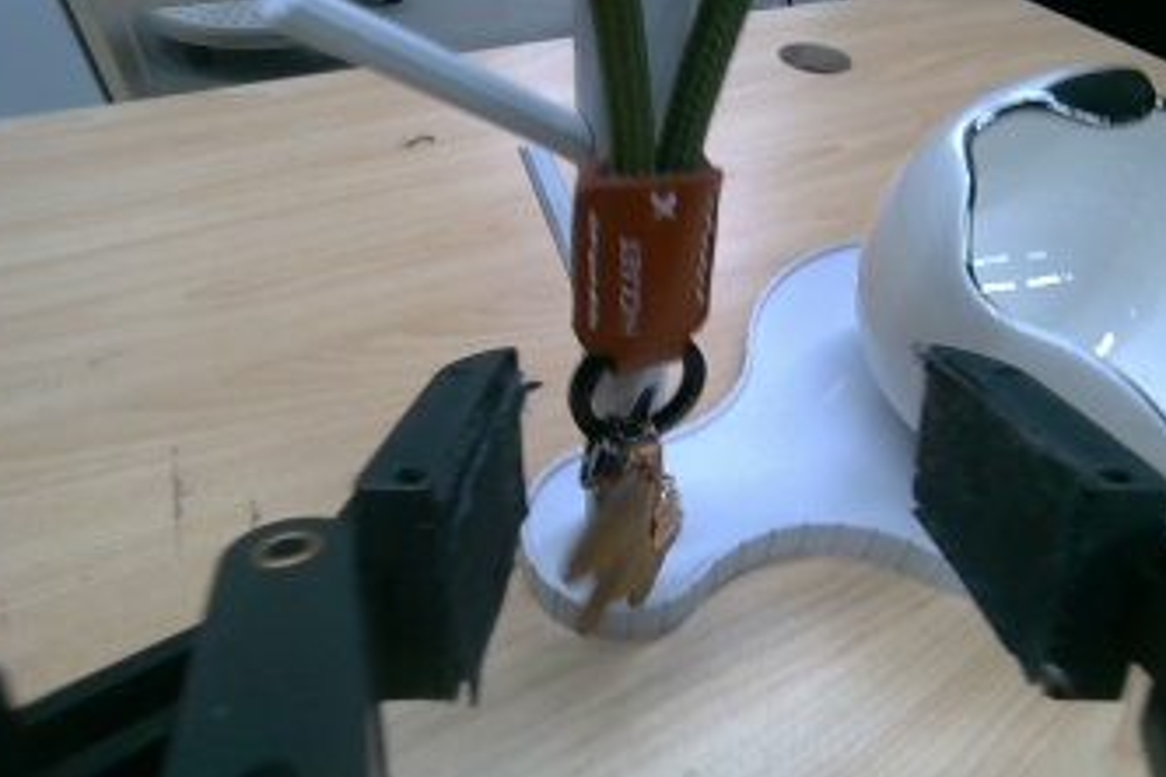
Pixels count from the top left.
Estimate depth: the orange tag. Answer: 0.122 m
Find the true width of the orange tag. Answer: 0.024 m
